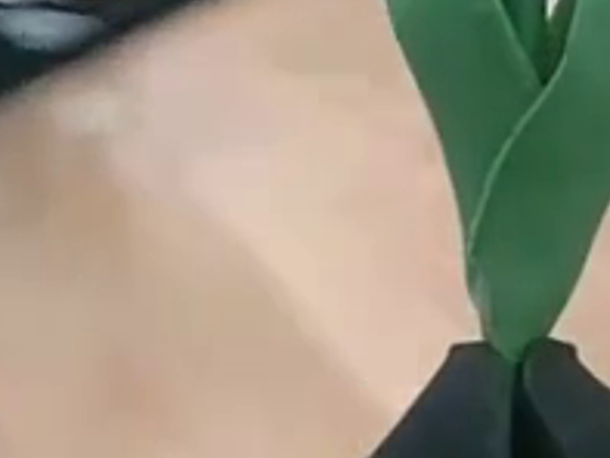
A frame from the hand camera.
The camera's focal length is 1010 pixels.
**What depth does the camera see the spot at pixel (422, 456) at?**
~0.076 m

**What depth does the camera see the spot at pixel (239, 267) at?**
~0.522 m

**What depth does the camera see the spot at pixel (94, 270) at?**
~0.558 m

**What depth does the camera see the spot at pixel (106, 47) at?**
~0.774 m

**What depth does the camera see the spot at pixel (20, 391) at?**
~0.500 m

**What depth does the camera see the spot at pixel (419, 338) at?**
~0.443 m

